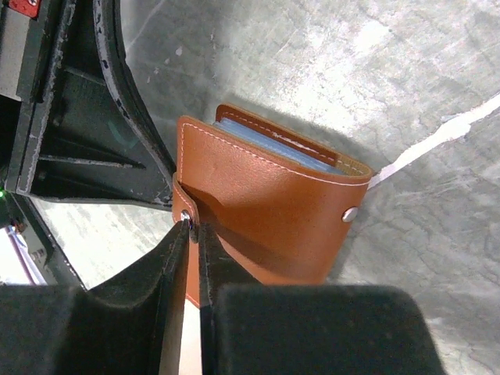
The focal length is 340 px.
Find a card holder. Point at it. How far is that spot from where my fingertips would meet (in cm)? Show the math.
Where the fingertips would meet: pixel (192, 228), depth: about 14.9 cm
Card holder: pixel (274, 187), depth: about 12.2 cm
Ahead = object depth - fingertip depth = 12.2 - 14.9 = -2.7 cm
Right of the fingertips: about 3.0 cm
Down from the fingertips: about -1.8 cm
Total distance = sqrt(ahead^2 + right^2 + down^2) = sqrt((-2.7)^2 + 3.0^2 + (-1.8)^2) = 4.4 cm
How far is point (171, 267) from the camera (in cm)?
9.1
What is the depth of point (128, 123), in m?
0.145
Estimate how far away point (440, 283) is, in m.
0.118
